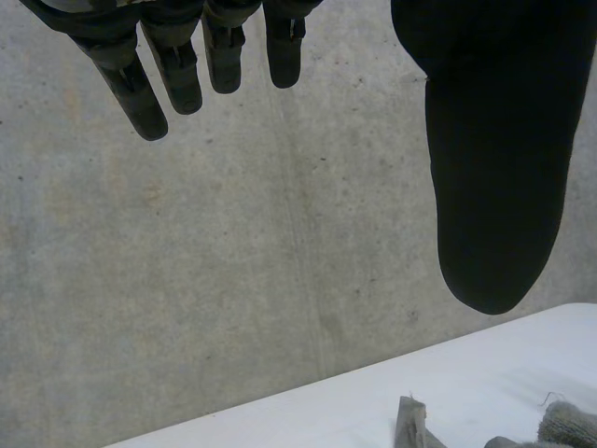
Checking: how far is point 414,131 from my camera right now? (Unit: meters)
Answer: about 0.775 m
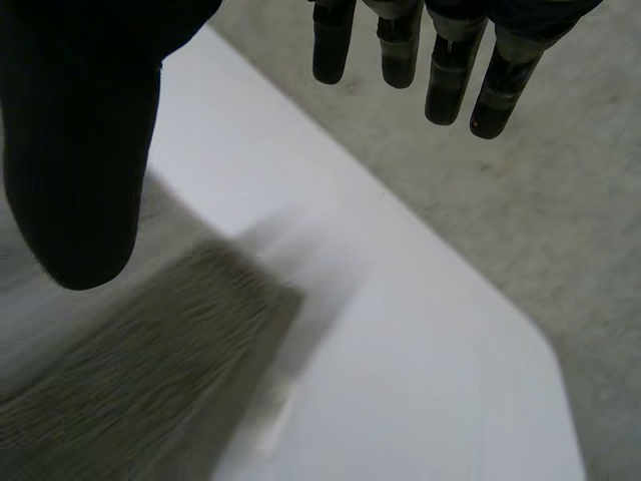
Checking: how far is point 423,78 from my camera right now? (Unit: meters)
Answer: about 0.488 m
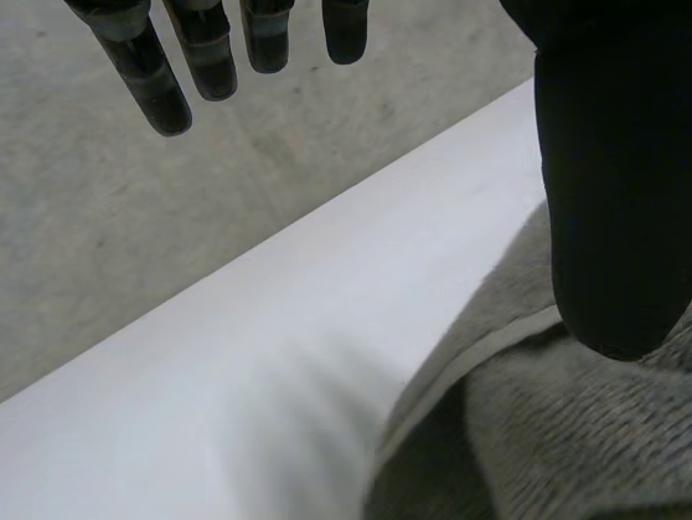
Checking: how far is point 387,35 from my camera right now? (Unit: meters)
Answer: about 0.690 m
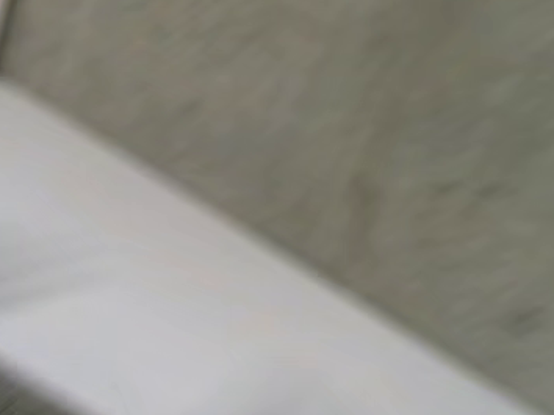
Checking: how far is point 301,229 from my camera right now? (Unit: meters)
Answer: about 0.700 m
